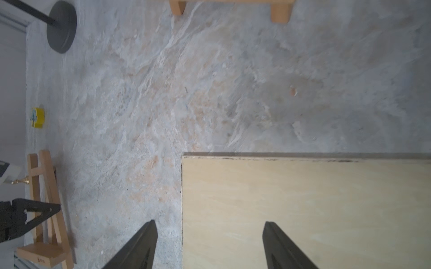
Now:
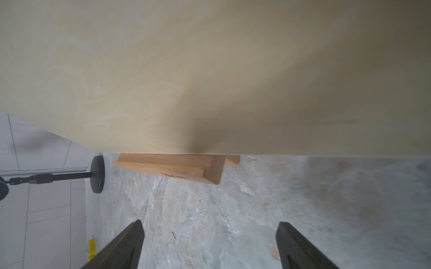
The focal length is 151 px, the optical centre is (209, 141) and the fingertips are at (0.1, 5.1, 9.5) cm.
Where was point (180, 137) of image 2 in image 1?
out of view
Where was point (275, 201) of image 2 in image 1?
[309, 54]
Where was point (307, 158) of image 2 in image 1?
[350, 20]
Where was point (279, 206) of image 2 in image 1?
[310, 57]
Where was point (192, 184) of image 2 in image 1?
[225, 41]
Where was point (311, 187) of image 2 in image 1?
[342, 43]
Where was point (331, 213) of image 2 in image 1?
[349, 60]
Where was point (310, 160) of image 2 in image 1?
[351, 23]
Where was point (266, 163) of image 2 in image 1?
[314, 24]
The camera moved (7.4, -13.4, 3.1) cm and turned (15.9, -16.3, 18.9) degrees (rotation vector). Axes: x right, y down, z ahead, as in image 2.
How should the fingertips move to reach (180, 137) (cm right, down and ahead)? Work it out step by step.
Match in image 1: out of view, so can't triangulate
Estimated depth ≈ 10.2 cm
Right of the camera = (x − centre x) × depth / focal length = (180 − 209) × 10.2 / 151 = -2.0 cm
Down from the camera = (y − centre y) × depth / focal length = (137 − 141) × 10.2 / 151 = -0.3 cm
From the fingertips = (right, down, depth) − fingertips = (-2.0, -0.3, 10.2) − (0.1, 5.1, 9.5) = (-2.1, -5.4, 0.7) cm
If I closed now, would that point be between the fingertips? no
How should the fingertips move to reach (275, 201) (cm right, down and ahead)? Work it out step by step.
Match in image 1: (309, 54)
Lens distortion: small
With the camera's turn undone = (309, 54) rotated by (-15.9, 16.3, -18.9) degrees = (329, 56)
Shift in y = 56 − 201 = -145 px
Pixels from centre = 56 − 141 = -85 px
Depth = (focal length × move down − pixels from centre × move ahead) / shift = (151 × (-13.4) − (-85) × 3.1) / (-145) = (-2023.4 − (-263.5)) / (-145) = -1759.9 / (-145) = 12.1 cm
Right of the camera ≈ 5.3 cm
Down from the camera ≈ 4.5 cm
From the fingertips = (right, down, depth) − fingertips = (5.3, 4.5, 12.1) − (0.1, 5.1, 9.5) = (5.2, -0.6, 2.6) cm
If I closed now, would that point be between the fingertips? no
